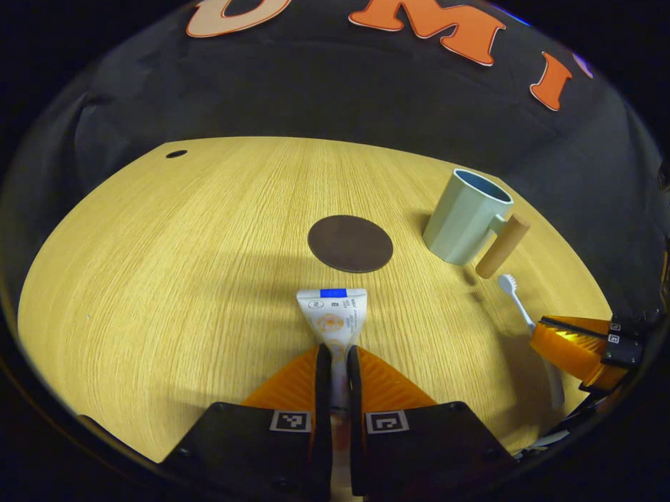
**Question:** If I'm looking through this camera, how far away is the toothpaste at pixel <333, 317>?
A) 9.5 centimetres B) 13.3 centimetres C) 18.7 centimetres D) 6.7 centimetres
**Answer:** B)

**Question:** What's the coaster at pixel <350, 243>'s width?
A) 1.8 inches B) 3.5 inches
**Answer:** B)

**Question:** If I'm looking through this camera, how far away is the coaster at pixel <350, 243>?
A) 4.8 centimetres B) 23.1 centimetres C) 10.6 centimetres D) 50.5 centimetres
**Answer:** B)

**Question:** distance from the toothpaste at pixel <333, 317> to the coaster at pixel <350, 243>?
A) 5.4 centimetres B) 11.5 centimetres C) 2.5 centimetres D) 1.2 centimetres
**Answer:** B)

